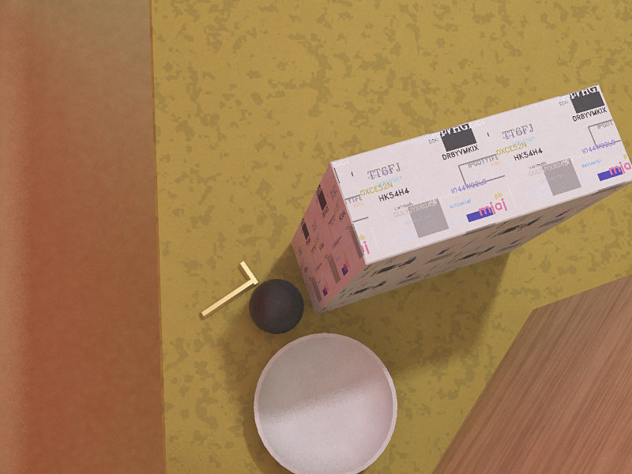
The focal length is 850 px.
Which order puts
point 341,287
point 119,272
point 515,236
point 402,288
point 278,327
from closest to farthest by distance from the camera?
1. point 341,287
2. point 515,236
3. point 278,327
4. point 402,288
5. point 119,272

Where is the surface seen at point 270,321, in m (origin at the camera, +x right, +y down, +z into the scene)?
(-0.032, 0.059, 0.594)

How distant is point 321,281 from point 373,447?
0.418 ft

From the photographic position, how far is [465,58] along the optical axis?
0.70 m

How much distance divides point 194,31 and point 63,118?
2.924 ft

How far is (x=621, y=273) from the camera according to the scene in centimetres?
67.4

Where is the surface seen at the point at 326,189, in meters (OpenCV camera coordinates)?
(0.006, -0.027, 0.477)

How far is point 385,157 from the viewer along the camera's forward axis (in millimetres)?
455

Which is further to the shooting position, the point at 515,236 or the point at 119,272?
the point at 119,272

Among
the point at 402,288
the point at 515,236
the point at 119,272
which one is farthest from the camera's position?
the point at 119,272

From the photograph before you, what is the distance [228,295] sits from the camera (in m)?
0.62

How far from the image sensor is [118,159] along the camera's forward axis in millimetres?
1488

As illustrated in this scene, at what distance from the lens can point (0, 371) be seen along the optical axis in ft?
4.54

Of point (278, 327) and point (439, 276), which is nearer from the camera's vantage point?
point (278, 327)

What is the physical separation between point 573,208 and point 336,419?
22.9 cm

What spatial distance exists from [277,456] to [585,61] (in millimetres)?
411

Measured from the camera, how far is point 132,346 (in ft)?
4.66

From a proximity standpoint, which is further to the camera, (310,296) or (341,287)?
(310,296)

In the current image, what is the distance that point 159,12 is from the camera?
0.67 meters

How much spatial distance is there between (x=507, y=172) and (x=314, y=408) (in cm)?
24.4

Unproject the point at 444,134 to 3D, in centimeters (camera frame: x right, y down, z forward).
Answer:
(7.0, -5.6, 46.2)

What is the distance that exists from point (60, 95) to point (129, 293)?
0.38 metres

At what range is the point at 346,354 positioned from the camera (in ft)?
2.03
